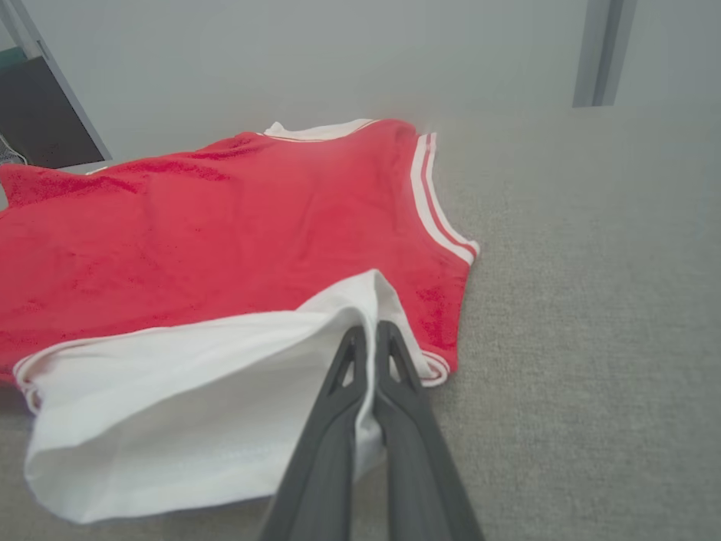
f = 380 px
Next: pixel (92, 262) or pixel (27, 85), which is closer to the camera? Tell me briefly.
It's pixel (92, 262).
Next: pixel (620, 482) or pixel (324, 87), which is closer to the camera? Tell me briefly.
It's pixel (620, 482).
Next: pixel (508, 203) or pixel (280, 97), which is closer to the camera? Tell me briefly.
It's pixel (508, 203).
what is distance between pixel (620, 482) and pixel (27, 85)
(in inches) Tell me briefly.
Somewhere around 66.8 inches.
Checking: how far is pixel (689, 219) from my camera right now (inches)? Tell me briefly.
Approximately 7.9 inches.
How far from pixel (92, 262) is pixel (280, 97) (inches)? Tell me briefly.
Close to 22.2 inches.
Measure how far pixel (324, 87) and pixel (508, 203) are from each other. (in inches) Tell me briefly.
Around 22.2 inches.
